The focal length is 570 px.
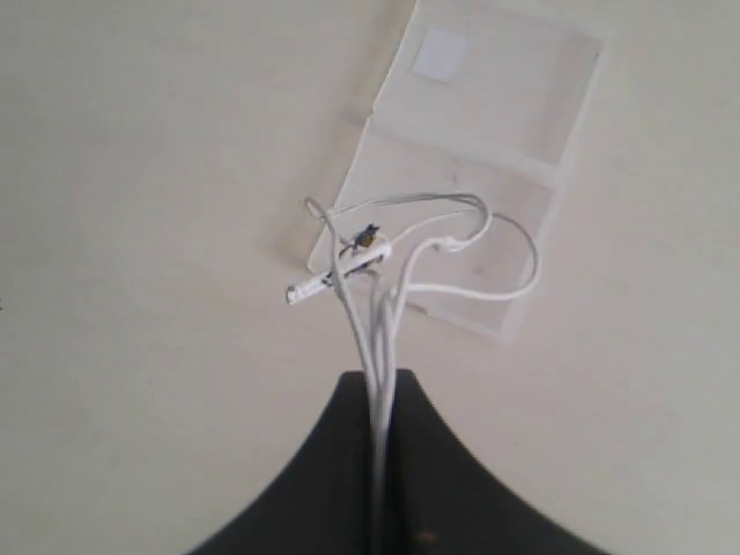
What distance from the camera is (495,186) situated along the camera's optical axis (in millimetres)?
314

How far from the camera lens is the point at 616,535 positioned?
0.907 ft

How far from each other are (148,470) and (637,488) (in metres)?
0.245

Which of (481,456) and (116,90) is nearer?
(481,456)

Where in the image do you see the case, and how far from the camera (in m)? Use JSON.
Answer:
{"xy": [509, 104], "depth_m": 0.323}

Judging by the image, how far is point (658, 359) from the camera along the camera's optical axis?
29.2 cm

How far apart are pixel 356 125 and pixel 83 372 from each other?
20.2 centimetres

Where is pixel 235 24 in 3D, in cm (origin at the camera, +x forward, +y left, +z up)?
(35.0, 8.1, 14.0)

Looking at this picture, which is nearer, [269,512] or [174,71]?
[269,512]

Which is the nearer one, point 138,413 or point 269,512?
point 269,512

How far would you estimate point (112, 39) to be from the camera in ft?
1.158

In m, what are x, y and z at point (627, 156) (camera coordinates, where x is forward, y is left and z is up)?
(0.314, -0.142, 0.054)

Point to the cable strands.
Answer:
(379, 312)

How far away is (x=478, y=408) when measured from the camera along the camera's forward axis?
29.2cm

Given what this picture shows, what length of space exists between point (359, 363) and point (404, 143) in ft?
0.410

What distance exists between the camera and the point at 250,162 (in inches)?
12.96

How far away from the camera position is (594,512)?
10.99 inches

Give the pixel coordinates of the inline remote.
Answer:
[312, 287]

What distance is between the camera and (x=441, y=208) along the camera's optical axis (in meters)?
0.313

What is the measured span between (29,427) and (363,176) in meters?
0.223
